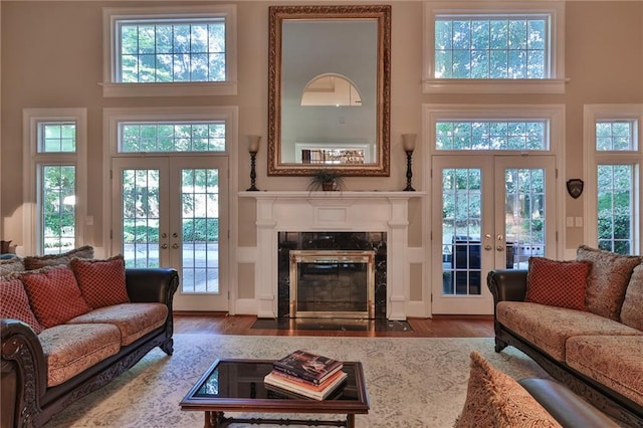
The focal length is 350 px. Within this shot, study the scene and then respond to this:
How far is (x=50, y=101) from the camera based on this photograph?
4.54 metres

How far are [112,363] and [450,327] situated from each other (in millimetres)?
3350

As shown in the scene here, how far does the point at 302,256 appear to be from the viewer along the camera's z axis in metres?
4.32

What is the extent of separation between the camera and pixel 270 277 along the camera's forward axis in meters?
4.32

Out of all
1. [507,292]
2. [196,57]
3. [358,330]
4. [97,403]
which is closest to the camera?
[97,403]

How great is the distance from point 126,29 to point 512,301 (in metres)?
5.60

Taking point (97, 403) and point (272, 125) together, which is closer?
point (97, 403)

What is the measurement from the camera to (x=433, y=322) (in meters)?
4.20

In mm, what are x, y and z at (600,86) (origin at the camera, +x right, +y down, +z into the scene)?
(3491, -1592, 4344)

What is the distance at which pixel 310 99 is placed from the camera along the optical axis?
4.39 m

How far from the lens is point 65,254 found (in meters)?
2.97

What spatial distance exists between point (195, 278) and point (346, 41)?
11.8 ft

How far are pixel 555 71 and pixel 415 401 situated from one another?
4.33m

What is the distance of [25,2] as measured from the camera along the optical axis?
4.50 meters

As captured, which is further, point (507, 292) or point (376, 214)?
point (376, 214)

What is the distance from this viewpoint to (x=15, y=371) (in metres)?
1.65

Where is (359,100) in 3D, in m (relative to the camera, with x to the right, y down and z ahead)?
(0.48, -1.43, 4.38)

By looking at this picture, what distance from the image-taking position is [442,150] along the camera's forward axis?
444 cm

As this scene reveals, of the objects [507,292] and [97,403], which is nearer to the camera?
[97,403]

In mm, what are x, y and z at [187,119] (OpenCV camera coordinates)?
(-1743, -1234, 4508)

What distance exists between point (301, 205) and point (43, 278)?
2609mm

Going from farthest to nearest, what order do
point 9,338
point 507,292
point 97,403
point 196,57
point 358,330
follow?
point 196,57 → point 358,330 → point 507,292 → point 97,403 → point 9,338

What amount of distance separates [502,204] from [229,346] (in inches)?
143
